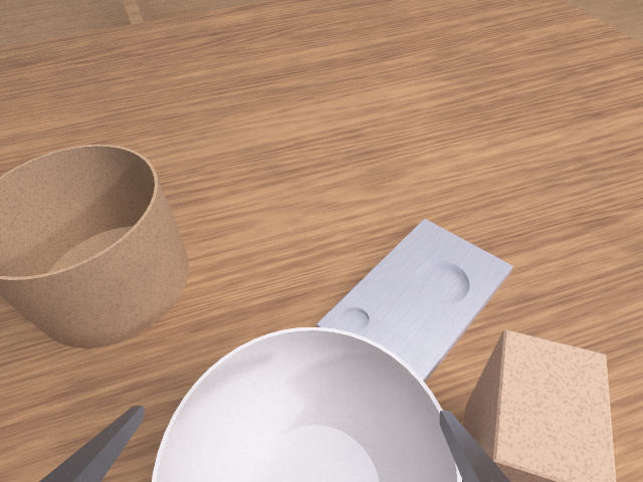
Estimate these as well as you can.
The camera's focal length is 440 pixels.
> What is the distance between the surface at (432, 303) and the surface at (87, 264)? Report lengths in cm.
Roughly 17.7 centimetres.
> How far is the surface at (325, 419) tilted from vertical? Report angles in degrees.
Roughly 47°.
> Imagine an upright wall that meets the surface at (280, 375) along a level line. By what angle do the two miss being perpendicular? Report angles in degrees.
Roughly 65°.
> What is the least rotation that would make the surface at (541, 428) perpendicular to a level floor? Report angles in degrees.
Roughly 90°.
